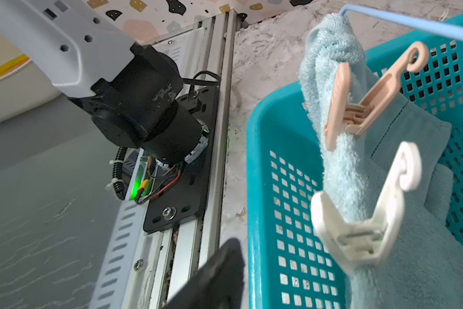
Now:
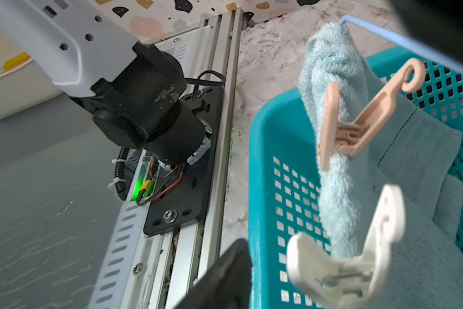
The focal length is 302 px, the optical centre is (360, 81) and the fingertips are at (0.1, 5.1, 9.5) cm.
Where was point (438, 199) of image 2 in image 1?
[429, 187]
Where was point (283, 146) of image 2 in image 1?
[280, 141]
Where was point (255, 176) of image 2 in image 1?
[252, 170]
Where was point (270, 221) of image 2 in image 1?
[269, 212]
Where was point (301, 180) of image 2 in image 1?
[297, 173]
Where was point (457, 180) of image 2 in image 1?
[447, 168]
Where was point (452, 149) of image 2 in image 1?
[442, 140]
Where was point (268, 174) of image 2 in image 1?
[265, 167]
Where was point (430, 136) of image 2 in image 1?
[421, 128]
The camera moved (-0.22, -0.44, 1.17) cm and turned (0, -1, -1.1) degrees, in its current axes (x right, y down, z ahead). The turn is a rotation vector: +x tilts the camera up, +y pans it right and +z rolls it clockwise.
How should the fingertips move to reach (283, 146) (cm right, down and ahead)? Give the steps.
Match in image 1: (280, 141)
Lens distortion: small
With the camera's turn undone = (280, 141) rotated by (0, 1, 1.1) degrees = (284, 139)
Shift in y = 139 - 146 = -7 px, too small to triangulate
Depth by eye ≈ 27.7 cm
Right of the camera ≈ -7.0 cm
Down from the camera ≈ 5.6 cm
Offset = (right, down, depth) - fingertips = (-7.0, 5.6, 27.7) - (0.1, 5.1, 9.5) = (-7.1, 0.5, 18.2) cm
Would the fingertips close on that exact spot? no
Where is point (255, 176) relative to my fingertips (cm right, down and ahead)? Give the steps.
Match in image 1: (252, 170)
Lens distortion: small
With the camera's turn undone = (252, 170) rotated by (0, 1, 1.1) degrees = (256, 167)
Shift in y = 167 - 176 = -9 px, too small to triangulate
Depth by eye ≈ 23.1 cm
Right of the camera ≈ -8.1 cm
Down from the camera ≈ 6.8 cm
Offset = (right, down, depth) - fingertips = (-8.1, 6.8, 23.1) - (0.1, 5.1, 9.5) = (-8.2, 1.7, 13.6) cm
Would the fingertips close on that exact spot? no
